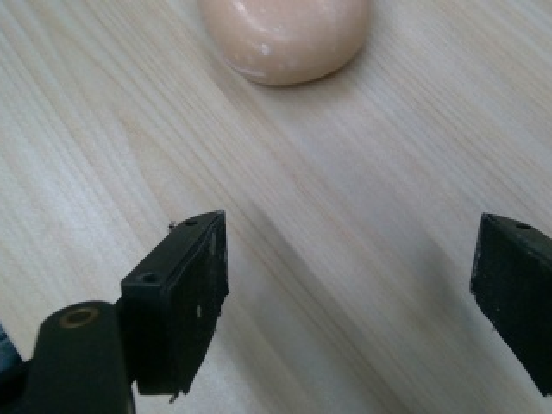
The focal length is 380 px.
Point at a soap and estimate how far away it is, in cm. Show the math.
Pixel: (287, 40)
Edge pixels: (214, 42), (363, 42)
Size in pixels = 363 - 214 = 149 px
True size: about 4.8 cm
Distance = focal length * true size / size in pixels = 380 * 4.8 / 149 = 12.2 cm
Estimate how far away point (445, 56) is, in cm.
13.5
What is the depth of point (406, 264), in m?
0.121
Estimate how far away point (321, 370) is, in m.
0.115
